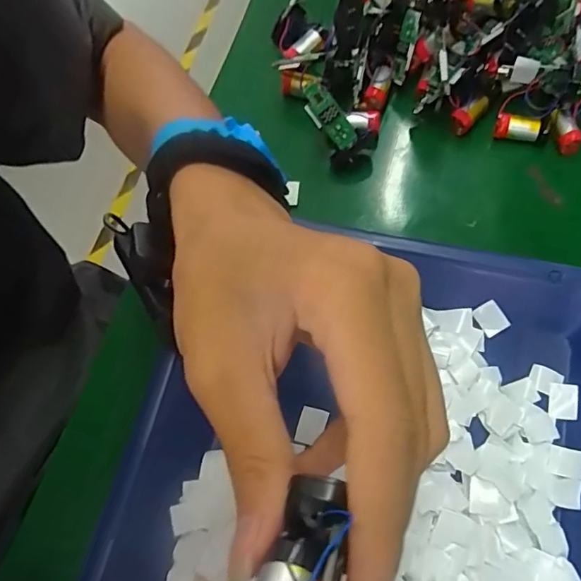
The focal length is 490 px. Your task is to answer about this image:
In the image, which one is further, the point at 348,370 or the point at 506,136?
the point at 506,136

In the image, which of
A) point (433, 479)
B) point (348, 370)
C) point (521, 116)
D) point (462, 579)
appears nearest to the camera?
point (348, 370)

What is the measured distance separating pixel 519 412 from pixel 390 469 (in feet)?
0.596

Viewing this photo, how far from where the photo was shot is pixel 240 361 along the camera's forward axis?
14.7 cm

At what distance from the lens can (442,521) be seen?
23.2cm

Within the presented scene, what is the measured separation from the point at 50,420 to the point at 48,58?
213mm

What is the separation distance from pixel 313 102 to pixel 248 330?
8.42 inches

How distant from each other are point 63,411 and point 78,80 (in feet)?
0.674

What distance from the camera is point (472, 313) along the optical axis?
278 millimetres

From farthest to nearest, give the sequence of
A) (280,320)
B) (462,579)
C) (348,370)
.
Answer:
(462,579)
(280,320)
(348,370)

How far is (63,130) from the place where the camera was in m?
0.335

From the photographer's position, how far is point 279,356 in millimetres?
148

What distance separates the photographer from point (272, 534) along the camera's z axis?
12.0cm

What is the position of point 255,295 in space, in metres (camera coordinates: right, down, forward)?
(-0.009, 0.002, 0.145)

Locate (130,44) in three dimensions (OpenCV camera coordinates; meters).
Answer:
(-0.090, -0.143, 0.322)

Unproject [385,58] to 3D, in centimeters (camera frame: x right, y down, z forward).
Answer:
(6.8, -15.9, 34.6)

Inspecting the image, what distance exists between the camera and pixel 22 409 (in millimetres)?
328

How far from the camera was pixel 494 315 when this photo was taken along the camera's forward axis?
0.273 metres

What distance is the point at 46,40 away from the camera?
285 millimetres

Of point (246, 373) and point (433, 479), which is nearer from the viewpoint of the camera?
point (246, 373)

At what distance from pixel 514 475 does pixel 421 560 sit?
67 millimetres

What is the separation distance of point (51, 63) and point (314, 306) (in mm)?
244

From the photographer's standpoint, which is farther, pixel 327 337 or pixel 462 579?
pixel 462 579
